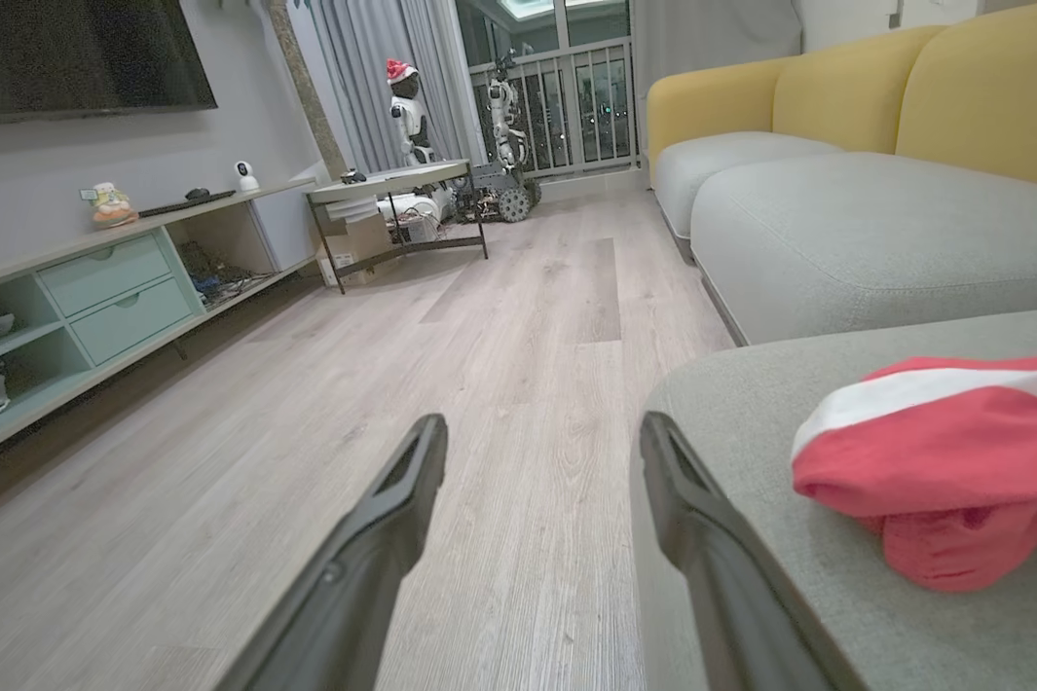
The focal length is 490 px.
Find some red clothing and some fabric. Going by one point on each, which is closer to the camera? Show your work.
Red clothing: pixel (975, 454), depth ≈ 21.3 cm
Fabric: pixel (849, 241), depth ≈ 76.5 cm
Comparison: 21.3 < 76.5
Closer to the camera: red clothing
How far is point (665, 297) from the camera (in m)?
1.623
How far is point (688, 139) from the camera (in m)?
2.695
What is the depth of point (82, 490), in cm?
116.0
